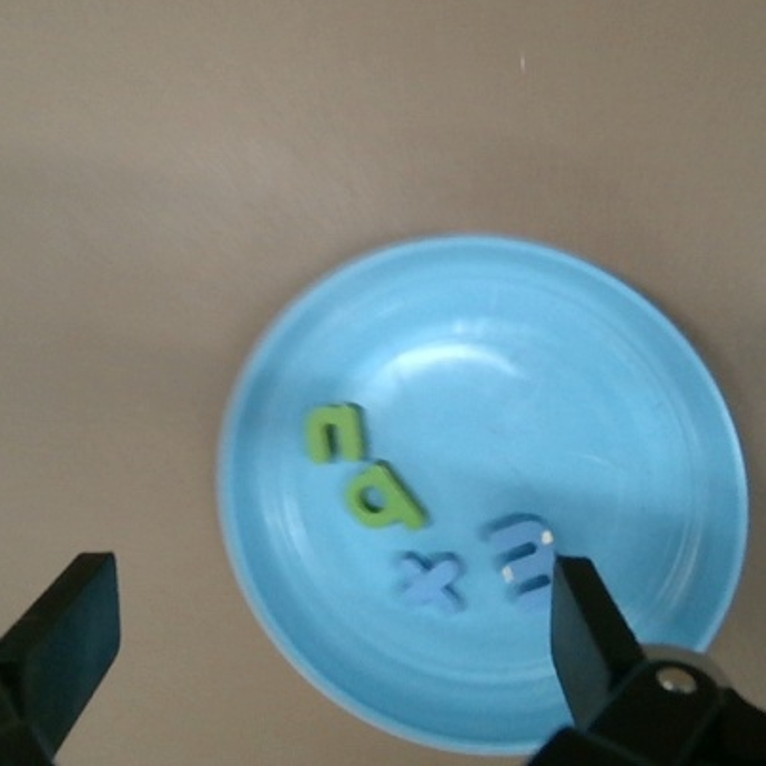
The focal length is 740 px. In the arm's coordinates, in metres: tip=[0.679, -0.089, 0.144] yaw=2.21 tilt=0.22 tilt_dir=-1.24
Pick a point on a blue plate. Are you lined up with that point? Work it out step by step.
Blue plate: at (605, 369)
Where the gripper would land: (428, 458)
Offset right in the picture ≈ 0.071 m
Offset up in the picture ≈ 0.037 m
Picture right, in the arm's axes = (cos(yaw), sin(yaw)) = (cos(2.21), sin(2.21)) = (-0.597, 0.803)
Picture up, in the arm's axes = (-sin(yaw), cos(yaw)) = (-0.803, -0.597)
Move = offset right × picture right + offset up × picture up = 0.071 × (-0.597, 0.803) + 0.037 × (-0.803, -0.597) = (-0.072, 0.035) m
Target = tip + move = (0.679, -0.089) + (-0.072, 0.035) = (0.607, -0.054) m
Length of the move = √((-0.072)² + 0.035²) = 0.080 m
Lined up (within 0.02 m)? 0.080 ≥ 0.02, so no
